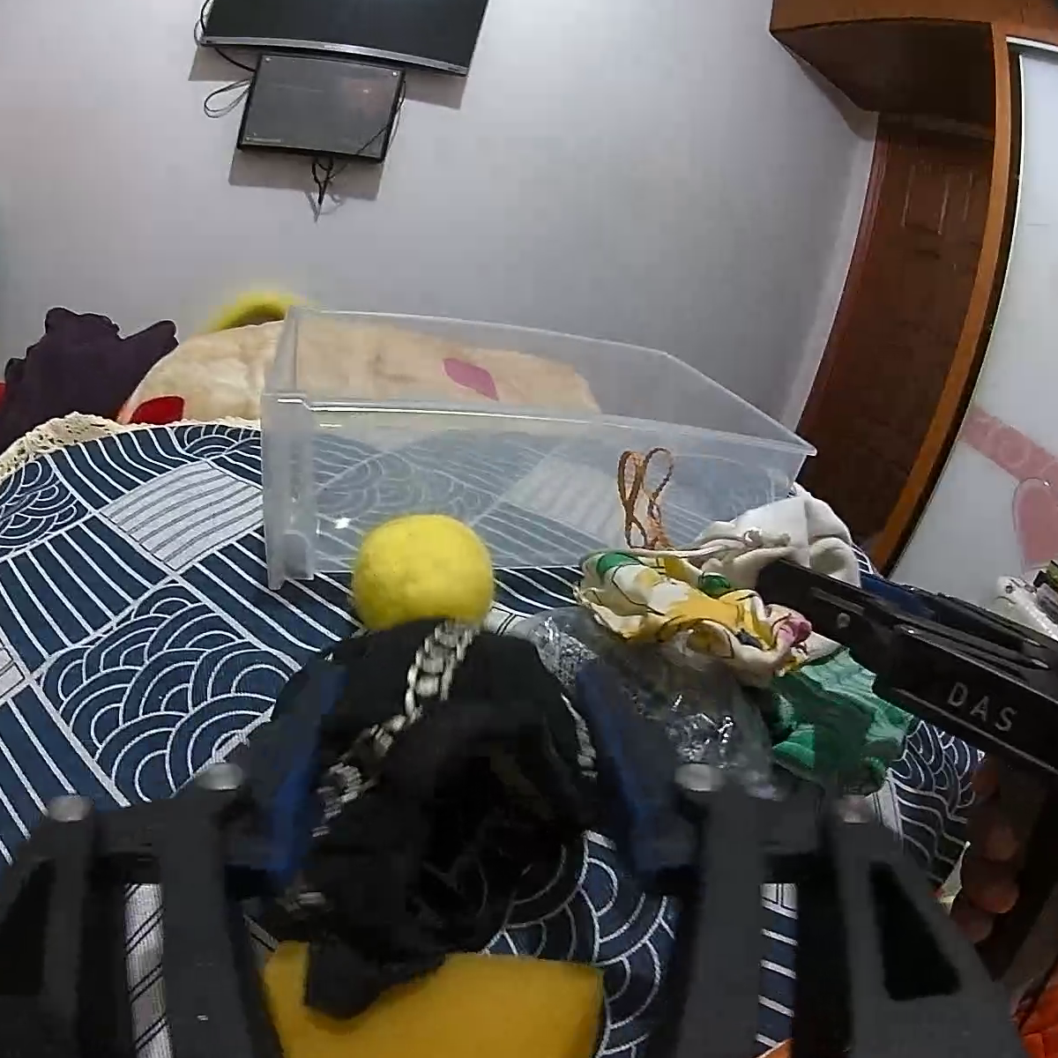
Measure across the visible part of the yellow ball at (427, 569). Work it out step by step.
Actual size: about 4.5 cm
Edges: (353, 575), (490, 565)
Size in the image = sqrt((490 - 353)^2 + (575 - 565)^2) = 137 px
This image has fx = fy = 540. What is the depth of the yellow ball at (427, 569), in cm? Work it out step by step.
Distance = focal length * actual size / size in the image = 540 * 4.5 / 137 = 17.7 cm
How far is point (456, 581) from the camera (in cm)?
16.9
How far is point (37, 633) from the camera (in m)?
0.152
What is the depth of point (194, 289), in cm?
124.8
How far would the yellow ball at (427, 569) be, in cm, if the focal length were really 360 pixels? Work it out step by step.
Distance = focal length * actual size / size in the image = 360 * 4.5 / 137 = 11.8 cm
